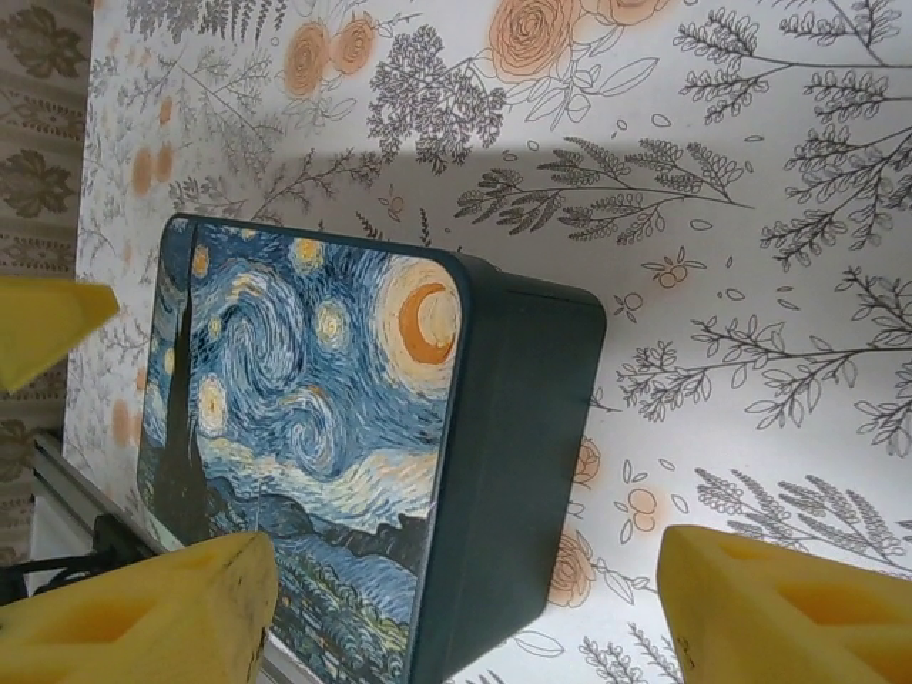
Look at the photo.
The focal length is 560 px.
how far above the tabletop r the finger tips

4.0 inches

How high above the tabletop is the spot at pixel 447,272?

3.0 inches

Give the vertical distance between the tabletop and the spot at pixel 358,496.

2.9 inches

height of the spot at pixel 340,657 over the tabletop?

2.9 inches

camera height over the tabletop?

6.9 inches

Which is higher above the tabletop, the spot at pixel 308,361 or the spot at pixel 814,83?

the spot at pixel 308,361

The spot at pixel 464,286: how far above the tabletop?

3.0 inches

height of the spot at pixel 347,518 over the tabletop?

2.9 inches

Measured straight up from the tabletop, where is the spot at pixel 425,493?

2.9 inches

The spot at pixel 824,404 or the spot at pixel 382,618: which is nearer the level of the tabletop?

the spot at pixel 824,404

